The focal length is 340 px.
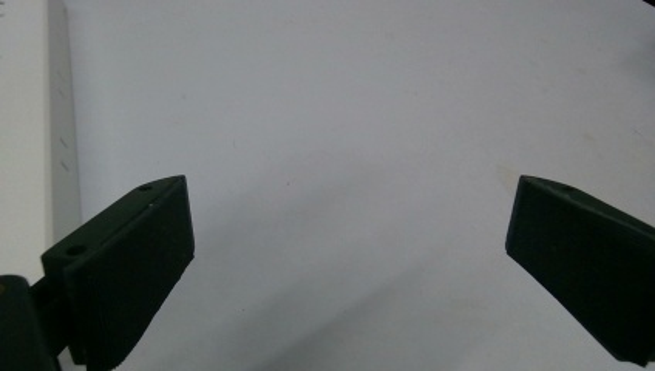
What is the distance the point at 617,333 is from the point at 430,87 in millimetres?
185

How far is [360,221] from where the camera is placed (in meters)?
0.157

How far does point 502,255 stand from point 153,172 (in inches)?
6.63

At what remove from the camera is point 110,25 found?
0.202 meters

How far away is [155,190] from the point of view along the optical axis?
0.266ft

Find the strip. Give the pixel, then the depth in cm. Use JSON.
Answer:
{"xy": [31, 155], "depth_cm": 11.9}

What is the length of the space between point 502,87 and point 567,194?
0.196 meters

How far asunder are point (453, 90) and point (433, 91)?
0.056 ft

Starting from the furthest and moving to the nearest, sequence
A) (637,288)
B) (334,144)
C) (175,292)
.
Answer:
(334,144)
(175,292)
(637,288)

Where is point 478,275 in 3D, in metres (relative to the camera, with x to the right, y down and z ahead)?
(0.069, 0.041, 0.152)

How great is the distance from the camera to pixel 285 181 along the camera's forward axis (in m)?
0.162

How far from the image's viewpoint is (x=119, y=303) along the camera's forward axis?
64mm

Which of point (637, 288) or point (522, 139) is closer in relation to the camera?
point (637, 288)

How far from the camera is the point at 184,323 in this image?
120 millimetres

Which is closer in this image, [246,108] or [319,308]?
[319,308]

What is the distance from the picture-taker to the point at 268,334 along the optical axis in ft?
0.403

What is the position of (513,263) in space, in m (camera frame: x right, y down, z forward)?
(0.089, 0.037, 0.159)

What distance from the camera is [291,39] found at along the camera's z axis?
8.92 inches
